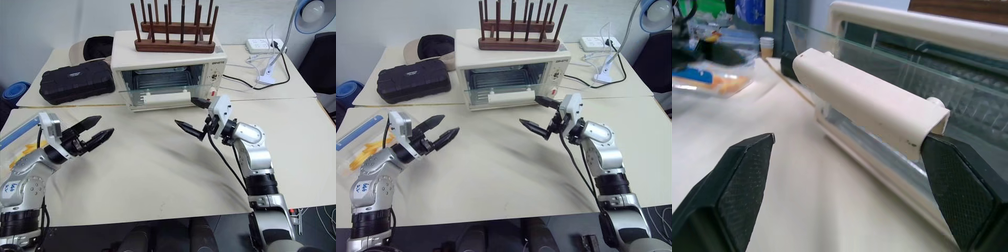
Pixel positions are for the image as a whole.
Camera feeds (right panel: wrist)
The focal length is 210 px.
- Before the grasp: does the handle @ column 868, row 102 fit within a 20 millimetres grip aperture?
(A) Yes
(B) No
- (B) No
